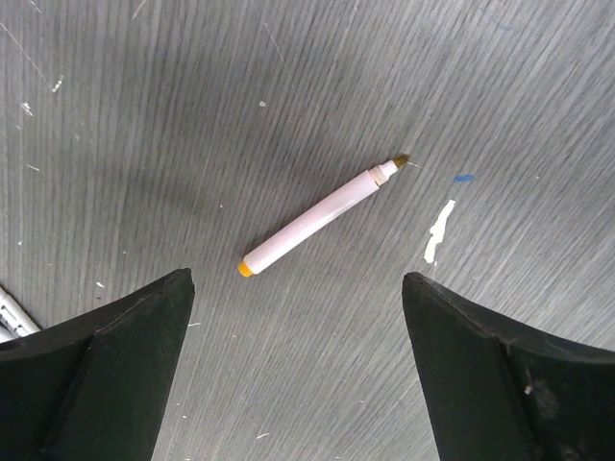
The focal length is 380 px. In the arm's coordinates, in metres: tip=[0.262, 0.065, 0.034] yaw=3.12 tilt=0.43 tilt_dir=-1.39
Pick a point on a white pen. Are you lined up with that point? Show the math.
White pen: pixel (370, 180)
Spot straight below the gripper: (302, 248)
Offset right in the image ≈ 0.027 m
Offset up in the image ≈ 0.036 m
Image right, in the arm's axes = (cos(yaw), sin(yaw)) = (cos(3.12), sin(3.12)) = (-1.000, 0.022)
Image up, in the arm's axes = (-sin(yaw), cos(yaw)) = (-0.022, -1.000)
Move = offset right · image right + offset up · image up = 0.027 · (-1.000, 0.022) + 0.036 · (-0.022, -1.000) = (-0.028, -0.035) m
New position = tip + move = (0.262, 0.065) + (-0.028, -0.035) = (0.234, 0.030) m
Distance to move = √((-0.028)² + (-0.035)²) = 0.045 m
Lined up (within 0.02 m)? 0.045 ≥ 0.02, so no
